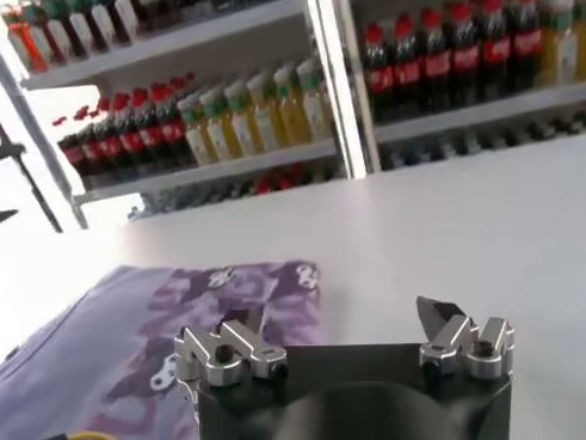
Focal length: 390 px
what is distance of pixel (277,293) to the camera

343 millimetres

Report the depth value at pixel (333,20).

860 millimetres

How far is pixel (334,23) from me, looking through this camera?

865 millimetres

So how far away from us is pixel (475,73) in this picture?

932 millimetres

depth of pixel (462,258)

323 millimetres

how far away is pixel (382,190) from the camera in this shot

492 millimetres

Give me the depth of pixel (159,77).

1452 millimetres

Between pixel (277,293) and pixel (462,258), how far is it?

163 millimetres

